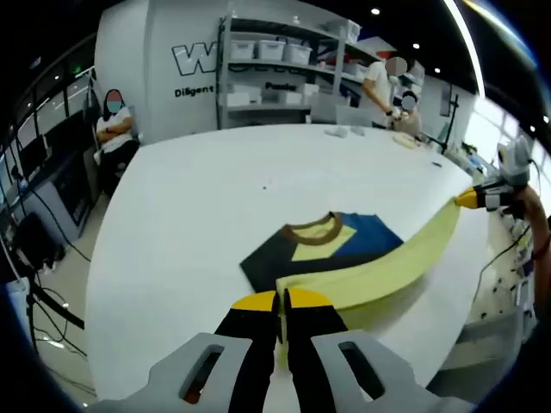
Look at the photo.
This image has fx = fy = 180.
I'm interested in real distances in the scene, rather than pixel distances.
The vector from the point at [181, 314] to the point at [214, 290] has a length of 7 centimeters.
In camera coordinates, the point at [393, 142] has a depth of 110 centimeters.
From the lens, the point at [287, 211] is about 42 centimeters away.
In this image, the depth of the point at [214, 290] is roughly 26 centimeters.
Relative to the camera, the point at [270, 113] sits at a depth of 248 centimeters.
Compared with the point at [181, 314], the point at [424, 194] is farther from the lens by 33 centimeters.
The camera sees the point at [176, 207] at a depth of 40 centimeters.
